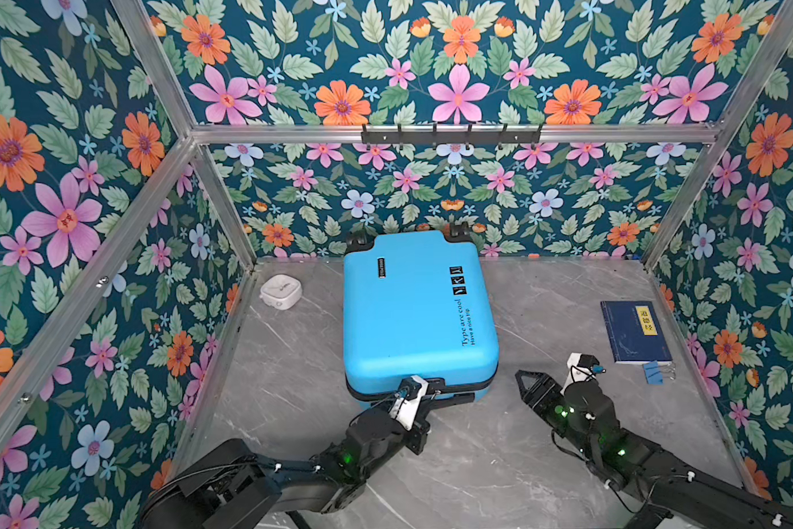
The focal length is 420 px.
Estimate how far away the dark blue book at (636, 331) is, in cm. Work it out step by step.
Endpoints: (611, 339), (660, 323)
True span ≈ 13.2 cm
Span in pixels = sqrt((660 - 611)^2 + (339 - 323)^2) = 52 px
Depth = focal length * true span / span in pixels = 420 * 13.2 / 52 = 106.6 cm
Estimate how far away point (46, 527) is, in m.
0.620
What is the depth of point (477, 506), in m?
0.812
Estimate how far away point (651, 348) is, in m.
1.022
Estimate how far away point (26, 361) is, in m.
0.563
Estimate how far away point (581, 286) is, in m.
1.164
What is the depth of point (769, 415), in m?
0.844
